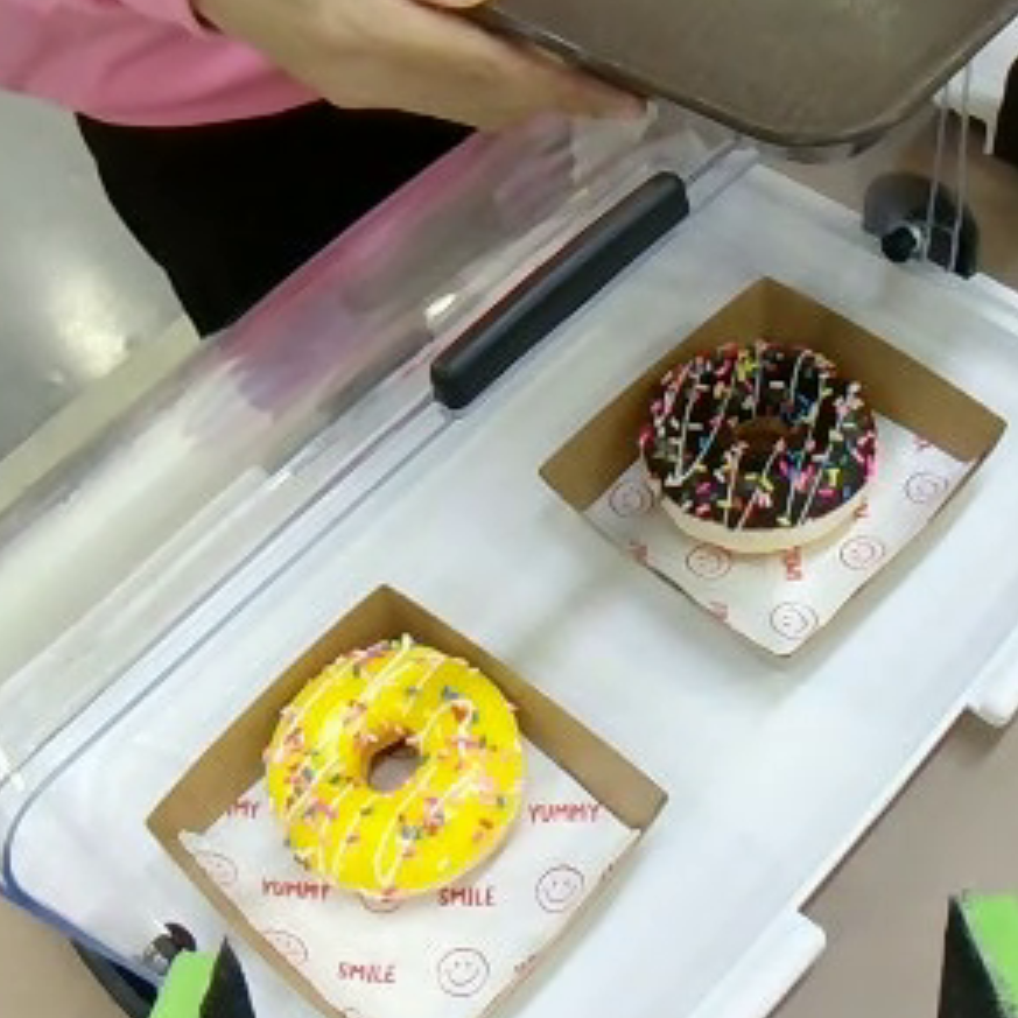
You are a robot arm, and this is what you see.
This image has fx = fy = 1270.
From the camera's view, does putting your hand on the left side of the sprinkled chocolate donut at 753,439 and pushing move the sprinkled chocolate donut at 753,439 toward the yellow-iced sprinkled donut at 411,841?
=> no
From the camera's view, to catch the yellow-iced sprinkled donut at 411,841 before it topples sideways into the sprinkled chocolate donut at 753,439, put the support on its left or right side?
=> right
